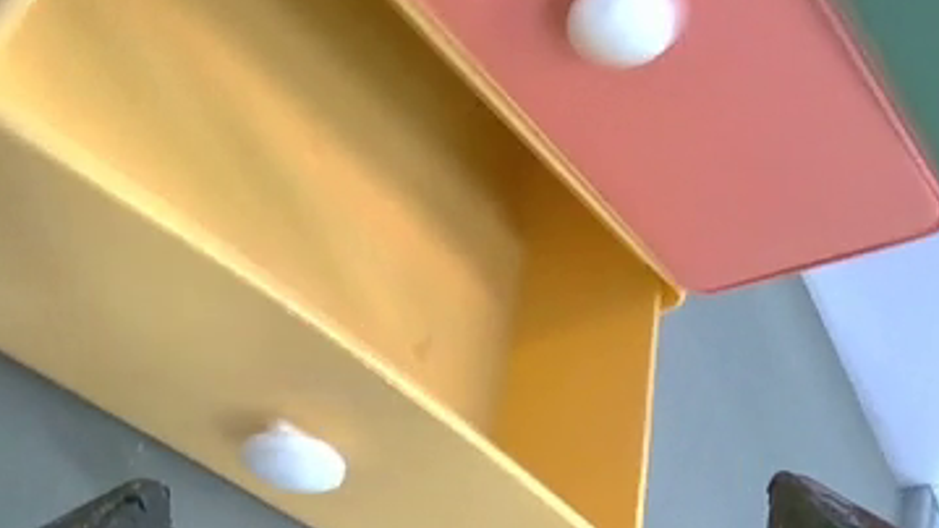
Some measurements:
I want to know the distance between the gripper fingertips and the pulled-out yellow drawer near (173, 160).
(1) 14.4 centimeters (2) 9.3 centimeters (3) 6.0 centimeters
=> (1)
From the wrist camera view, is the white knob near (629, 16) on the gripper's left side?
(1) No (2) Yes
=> (1)
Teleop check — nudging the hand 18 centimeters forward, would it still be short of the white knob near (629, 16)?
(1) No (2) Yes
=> (1)
